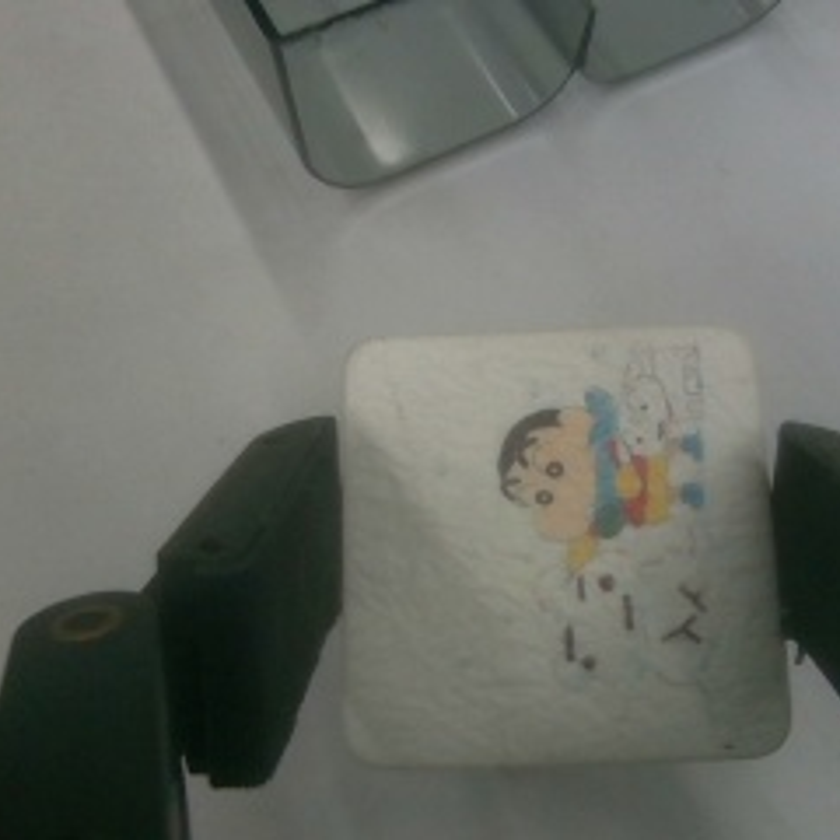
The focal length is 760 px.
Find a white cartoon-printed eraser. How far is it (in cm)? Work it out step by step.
Position in the image: (561, 607)
Opposite edges: (555, 332), (568, 762)
Size in the image = sqrt((568 - 555)^2 + (762 - 332)^2) = 430 px
Physical size ≈ 5.0 cm
Depth = focal length * physical size / size in the image = 760 * 5.0 / 430 = 8.8 cm
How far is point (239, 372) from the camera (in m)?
0.145
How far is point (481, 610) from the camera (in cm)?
8.7
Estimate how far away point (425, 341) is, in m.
0.094
